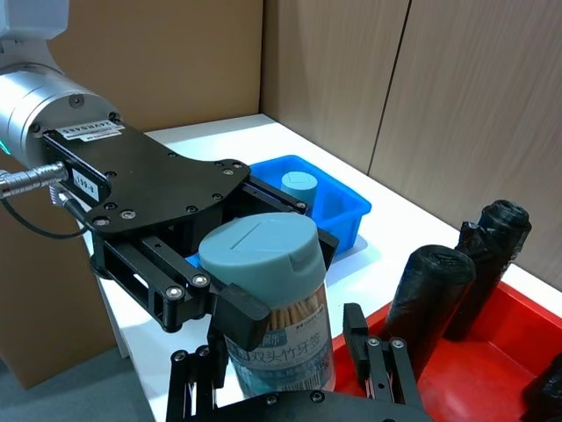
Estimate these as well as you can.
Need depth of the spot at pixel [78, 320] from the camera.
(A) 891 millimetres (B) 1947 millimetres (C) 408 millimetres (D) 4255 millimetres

A

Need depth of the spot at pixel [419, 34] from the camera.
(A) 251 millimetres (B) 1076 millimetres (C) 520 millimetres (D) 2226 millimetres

C

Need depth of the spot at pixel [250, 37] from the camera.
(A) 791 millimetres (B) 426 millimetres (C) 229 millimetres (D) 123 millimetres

A

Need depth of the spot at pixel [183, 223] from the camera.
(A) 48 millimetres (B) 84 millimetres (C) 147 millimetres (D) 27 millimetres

C

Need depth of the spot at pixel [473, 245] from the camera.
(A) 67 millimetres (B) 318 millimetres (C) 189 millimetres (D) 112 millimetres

B

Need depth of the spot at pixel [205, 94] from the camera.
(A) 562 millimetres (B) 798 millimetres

B

